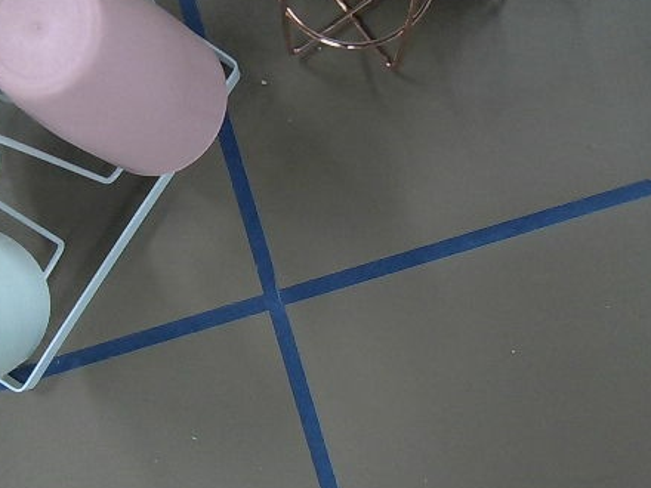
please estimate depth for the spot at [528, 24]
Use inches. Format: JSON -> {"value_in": 16.5}
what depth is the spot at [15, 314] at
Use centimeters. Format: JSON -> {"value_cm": 27.8}
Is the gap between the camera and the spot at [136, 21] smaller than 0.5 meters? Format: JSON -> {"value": true}
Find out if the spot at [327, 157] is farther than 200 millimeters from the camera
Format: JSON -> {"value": true}
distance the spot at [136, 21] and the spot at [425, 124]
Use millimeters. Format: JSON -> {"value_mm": 195}
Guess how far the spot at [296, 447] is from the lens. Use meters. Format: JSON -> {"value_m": 0.390}
